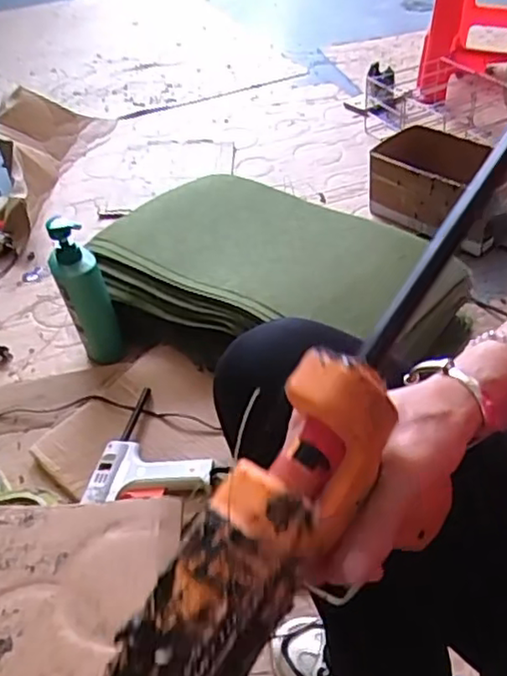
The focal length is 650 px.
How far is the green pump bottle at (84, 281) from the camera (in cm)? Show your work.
Edge pixels: (52, 216), (117, 362)
Actual size ≈ 25.0 cm
Apparent size = √((117 - 52)² + (362 - 216)²) = 160 px
Distance from the camera = focal length × actual size / apparent size = 650 × 25.0 / 160 = 101.6 cm
